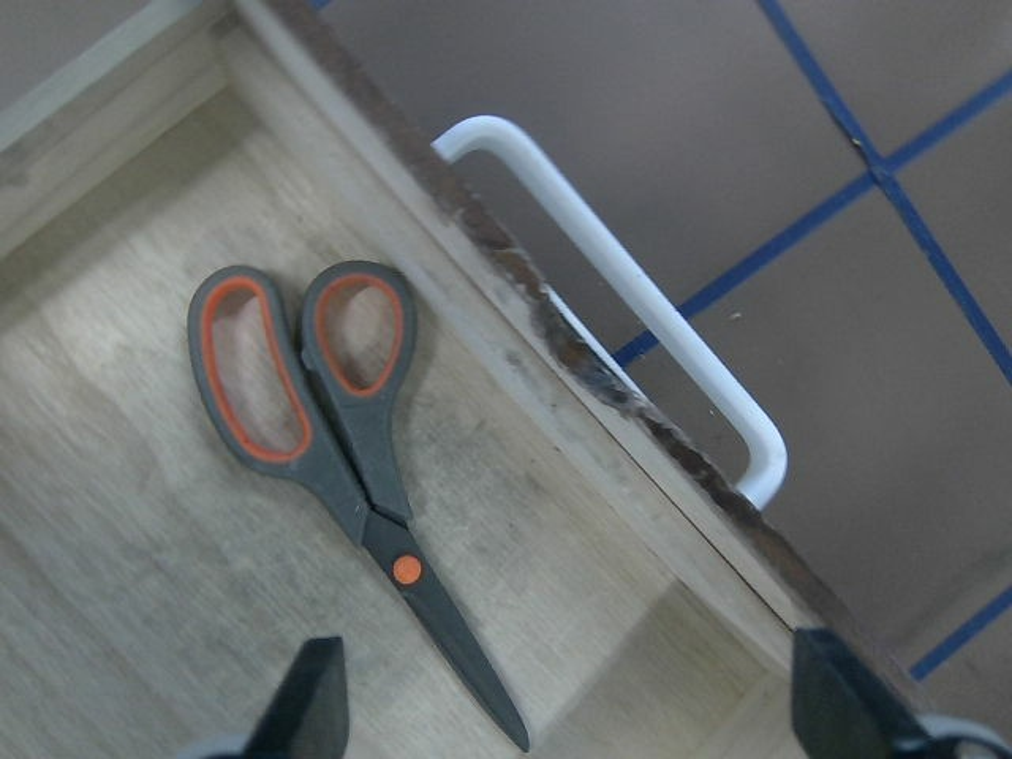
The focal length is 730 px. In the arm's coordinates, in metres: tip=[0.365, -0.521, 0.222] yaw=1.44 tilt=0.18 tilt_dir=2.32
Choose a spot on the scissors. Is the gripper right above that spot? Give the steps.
Scissors: at (342, 459)
Spot straight below the gripper: (509, 550)
Gap right in the picture ~ -0.058 m
Gap up in the picture ~ 0.037 m
Picture right, in the arm's axes = (cos(yaw), sin(yaw)) = (cos(1.44), sin(1.44)) = (0.130, 0.991)
Picture up, in the arm's axes = (-sin(yaw), cos(yaw)) = (-0.991, 0.130)
Move = gap right * picture right + gap up * picture up = -0.058 * (0.130, 0.991) + 0.037 * (-0.991, 0.130) = (-0.044, -0.053) m
Target = tip + move = (0.365, -0.521) + (-0.044, -0.053) = (0.321, -0.574) m
Length of the move = sqrt((-0.044)**2 + (-0.053)**2) = 0.069 m
Lined up (within 0.02 m)? 0.069 >= 0.02, so no
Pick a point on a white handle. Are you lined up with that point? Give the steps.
White handle: at (497, 135)
Spot straight below the gripper: (509, 550)
Gap right in the picture ~ -0.004 m
Gap up in the picture ~ 0.141 m
Picture right, in the arm's axes = (cos(yaw), sin(yaw)) = (cos(1.44), sin(1.44)) = (0.130, 0.991)
Picture up, in the arm's axes = (-sin(yaw), cos(yaw)) = (-0.991, 0.130)
Move = gap right * picture right + gap up * picture up = -0.004 * (0.130, 0.991) + 0.141 * (-0.991, 0.130) = (-0.140, 0.014) m
Target = tip + move = (0.365, -0.521) + (-0.140, 0.014) = (0.225, -0.507) m
Length of the move = sqrt((-0.140)**2 + 0.014**2) = 0.141 m
Lined up (within 0.02 m)? 0.141 >= 0.02, so no
